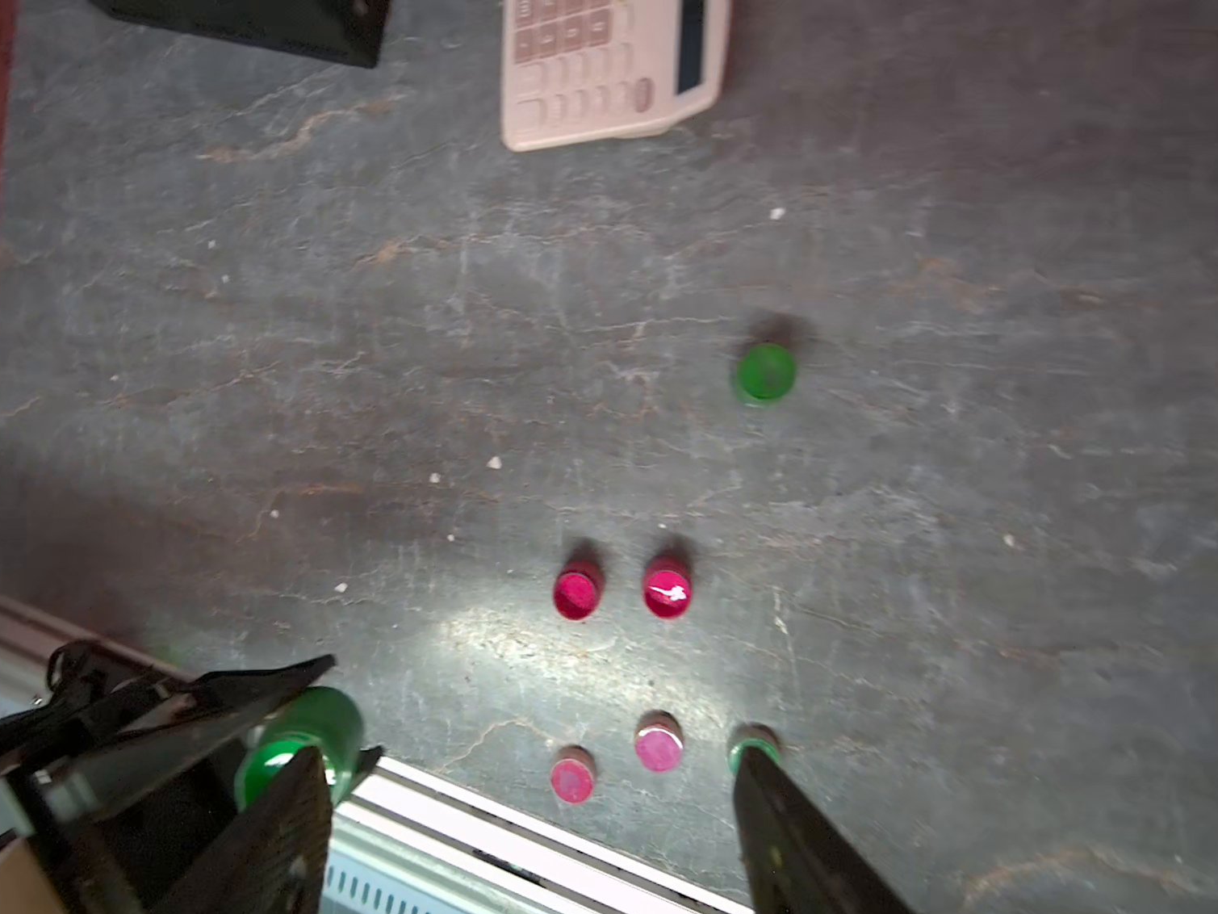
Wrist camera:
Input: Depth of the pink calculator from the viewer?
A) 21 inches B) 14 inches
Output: B
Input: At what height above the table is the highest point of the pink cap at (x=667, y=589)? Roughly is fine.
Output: 1 inch
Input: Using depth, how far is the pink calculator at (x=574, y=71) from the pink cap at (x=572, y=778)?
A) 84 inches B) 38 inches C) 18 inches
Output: C
